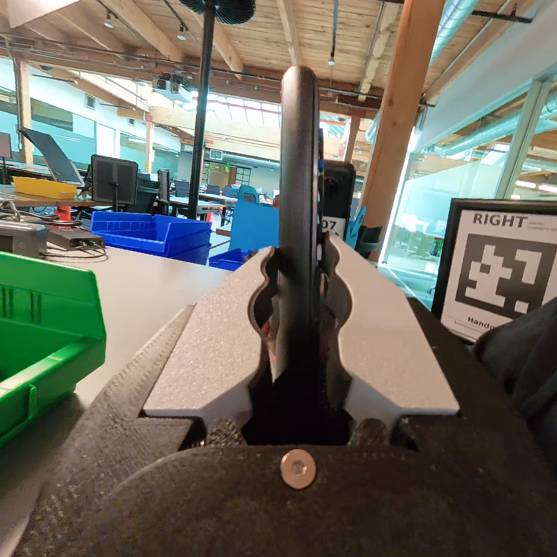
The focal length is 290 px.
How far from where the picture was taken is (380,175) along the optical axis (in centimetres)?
160.2

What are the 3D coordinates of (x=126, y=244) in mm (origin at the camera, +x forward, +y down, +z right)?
(769, -89, -383)

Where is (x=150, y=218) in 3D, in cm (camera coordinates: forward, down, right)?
(101.3, -20.8, -42.7)

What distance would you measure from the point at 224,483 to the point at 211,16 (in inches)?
73.29

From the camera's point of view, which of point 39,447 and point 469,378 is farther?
point 39,447

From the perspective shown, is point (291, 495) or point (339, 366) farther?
point (339, 366)

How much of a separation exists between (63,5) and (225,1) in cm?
123.0

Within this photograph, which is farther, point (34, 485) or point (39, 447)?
point (39, 447)

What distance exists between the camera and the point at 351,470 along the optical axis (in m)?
0.050

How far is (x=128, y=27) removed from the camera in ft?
15.493

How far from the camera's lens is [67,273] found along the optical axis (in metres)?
0.237

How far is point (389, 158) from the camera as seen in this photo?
1575 mm

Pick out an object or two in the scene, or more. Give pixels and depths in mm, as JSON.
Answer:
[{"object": "grey table", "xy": [147, 287], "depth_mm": 504}, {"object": "green bin", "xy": [28, 320], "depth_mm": 247}, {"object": "black remote control", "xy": [298, 153], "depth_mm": 126}]

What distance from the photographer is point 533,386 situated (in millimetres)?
254

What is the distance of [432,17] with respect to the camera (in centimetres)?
137.5

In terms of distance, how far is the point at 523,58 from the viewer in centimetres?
244.9

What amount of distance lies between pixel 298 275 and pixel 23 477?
8.09 inches
